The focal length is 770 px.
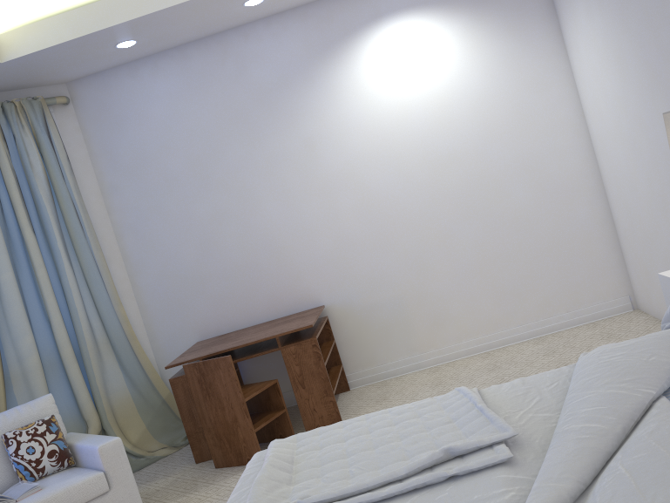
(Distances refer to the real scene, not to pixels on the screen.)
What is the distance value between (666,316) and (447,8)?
3.03 m

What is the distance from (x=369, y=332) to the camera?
513 cm

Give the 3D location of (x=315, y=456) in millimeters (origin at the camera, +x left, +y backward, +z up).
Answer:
(54, -2164, -576)

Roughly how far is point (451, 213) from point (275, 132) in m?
1.27

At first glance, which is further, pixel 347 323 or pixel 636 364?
pixel 347 323

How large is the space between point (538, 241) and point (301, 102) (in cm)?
179

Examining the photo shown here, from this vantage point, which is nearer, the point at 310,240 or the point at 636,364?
the point at 636,364

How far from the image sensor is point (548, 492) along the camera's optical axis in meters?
1.48

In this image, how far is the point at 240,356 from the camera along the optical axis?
4510 mm

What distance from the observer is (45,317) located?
4786 millimetres

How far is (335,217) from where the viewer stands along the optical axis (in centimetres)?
509

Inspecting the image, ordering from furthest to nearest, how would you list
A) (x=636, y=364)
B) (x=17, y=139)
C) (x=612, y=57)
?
1. (x=17, y=139)
2. (x=612, y=57)
3. (x=636, y=364)

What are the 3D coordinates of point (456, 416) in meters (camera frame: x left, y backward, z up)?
(-0.34, -2.11, -0.45)

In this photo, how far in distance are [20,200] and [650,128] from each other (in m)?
3.62

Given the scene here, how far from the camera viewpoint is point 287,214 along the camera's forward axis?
511cm

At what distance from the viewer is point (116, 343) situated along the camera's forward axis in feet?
16.4

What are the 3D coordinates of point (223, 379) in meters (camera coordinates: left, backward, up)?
(0.60, -4.14, -0.69)

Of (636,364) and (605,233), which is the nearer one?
(636,364)

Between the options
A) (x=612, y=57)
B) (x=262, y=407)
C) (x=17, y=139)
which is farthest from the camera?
(x=17, y=139)

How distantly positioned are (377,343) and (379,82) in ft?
5.62

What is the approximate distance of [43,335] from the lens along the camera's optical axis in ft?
15.7

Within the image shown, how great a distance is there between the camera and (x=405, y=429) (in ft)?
7.10

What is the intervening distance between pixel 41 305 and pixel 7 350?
0.33 metres
